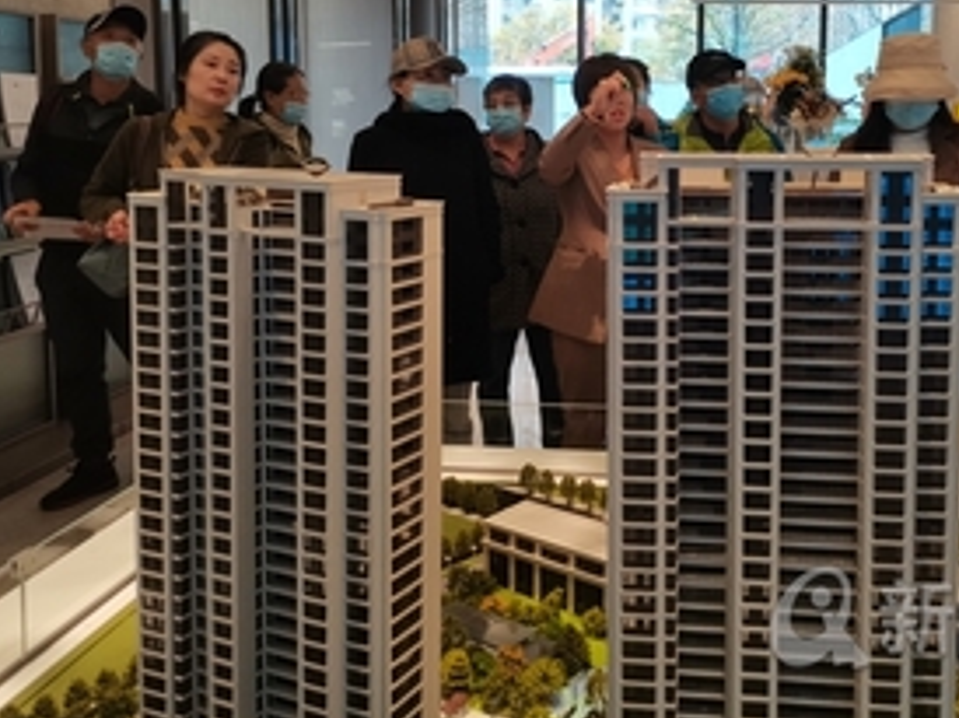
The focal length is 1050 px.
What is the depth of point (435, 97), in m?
3.808
